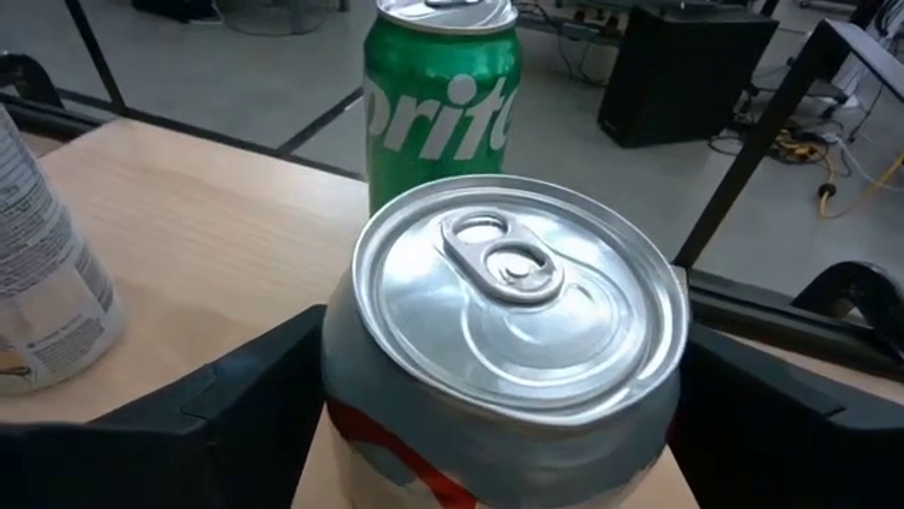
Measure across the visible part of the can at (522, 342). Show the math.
Actual span: about 6.1 cm
Edge pixels: (324, 342), (684, 342)
Apparent span = 684 - 324 = 360 px
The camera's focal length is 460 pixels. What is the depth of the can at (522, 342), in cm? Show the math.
Depth = focal length * actual span / apparent span = 460 * 6.1 / 360 = 7.8 cm
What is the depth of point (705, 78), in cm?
199.5
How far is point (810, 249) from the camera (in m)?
1.710
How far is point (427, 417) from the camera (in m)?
0.067
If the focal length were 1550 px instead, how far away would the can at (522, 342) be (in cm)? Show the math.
Depth = focal length * actual span / apparent span = 1550 * 6.1 / 360 = 26.3 cm
